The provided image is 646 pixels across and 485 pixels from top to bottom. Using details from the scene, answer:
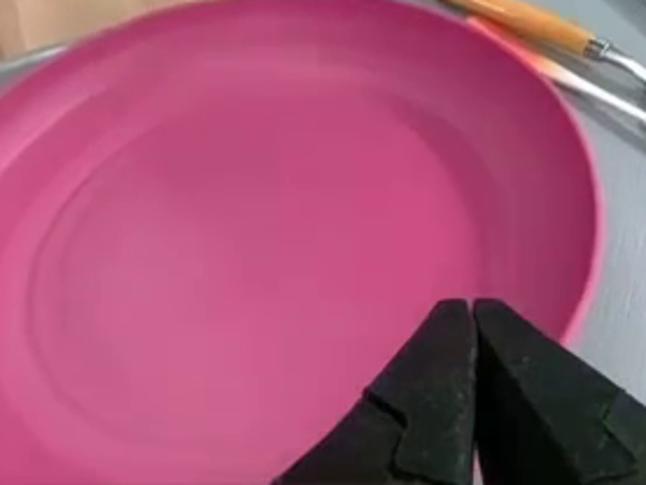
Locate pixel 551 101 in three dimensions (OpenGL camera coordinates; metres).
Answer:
(0.086, 0.053, -0.275)

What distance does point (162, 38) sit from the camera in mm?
350

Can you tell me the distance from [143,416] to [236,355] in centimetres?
3.6

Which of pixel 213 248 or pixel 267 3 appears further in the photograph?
pixel 267 3

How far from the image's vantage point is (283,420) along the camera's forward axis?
0.818 feet

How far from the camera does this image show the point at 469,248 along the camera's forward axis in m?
0.277

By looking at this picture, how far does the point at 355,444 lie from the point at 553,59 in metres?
0.319

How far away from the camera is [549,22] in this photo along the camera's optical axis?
34.4cm

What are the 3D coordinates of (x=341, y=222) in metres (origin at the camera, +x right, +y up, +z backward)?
(0.008, 0.008, -0.297)

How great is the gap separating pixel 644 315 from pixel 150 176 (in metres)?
0.203

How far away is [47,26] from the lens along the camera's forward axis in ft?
1.370

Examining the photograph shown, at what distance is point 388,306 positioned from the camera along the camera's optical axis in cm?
27.1

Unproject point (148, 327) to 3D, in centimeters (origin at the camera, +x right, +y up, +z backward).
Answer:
(-6.1, -3.0, -28.2)

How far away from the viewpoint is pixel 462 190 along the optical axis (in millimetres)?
292

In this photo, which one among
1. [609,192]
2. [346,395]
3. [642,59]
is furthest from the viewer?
[642,59]

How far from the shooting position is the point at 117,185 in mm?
324

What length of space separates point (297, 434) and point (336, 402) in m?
0.016

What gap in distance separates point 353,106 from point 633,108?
12.2cm

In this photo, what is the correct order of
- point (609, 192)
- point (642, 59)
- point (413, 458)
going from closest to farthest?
1. point (413, 458)
2. point (609, 192)
3. point (642, 59)

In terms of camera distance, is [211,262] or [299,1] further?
[299,1]

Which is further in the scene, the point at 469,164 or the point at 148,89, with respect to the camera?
the point at 148,89

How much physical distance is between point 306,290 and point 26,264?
108 millimetres

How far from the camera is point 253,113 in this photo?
0.340 m
